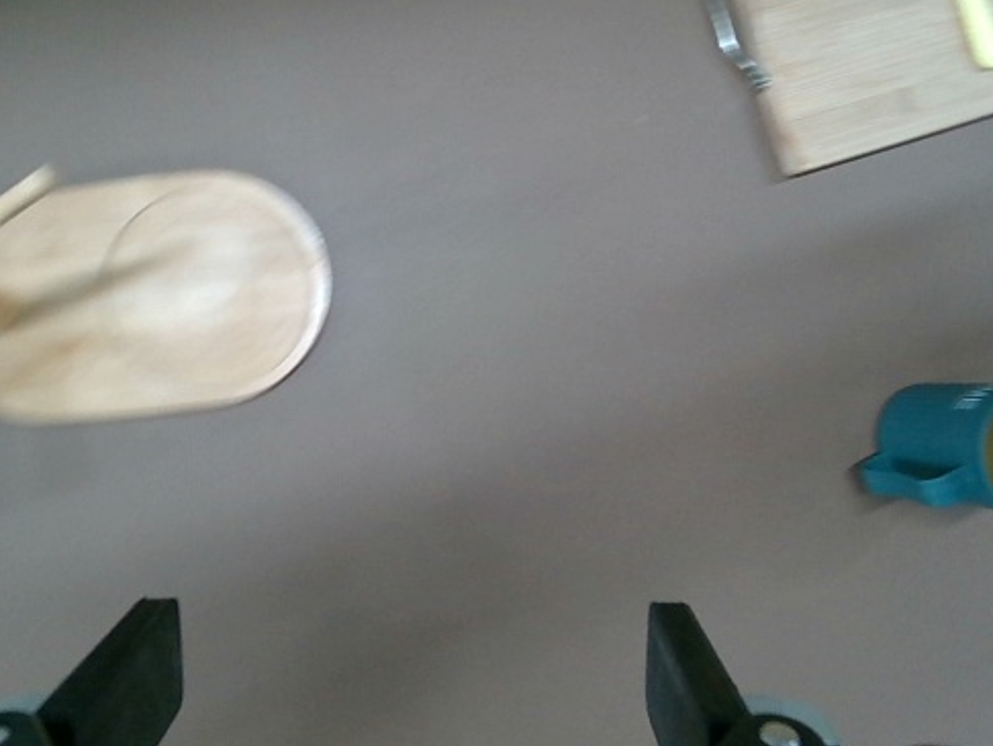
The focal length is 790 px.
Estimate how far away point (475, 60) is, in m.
0.51
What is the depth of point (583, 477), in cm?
50.5
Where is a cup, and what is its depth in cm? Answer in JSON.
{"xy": [944, 456], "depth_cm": 48.0}
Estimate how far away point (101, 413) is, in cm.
45.3
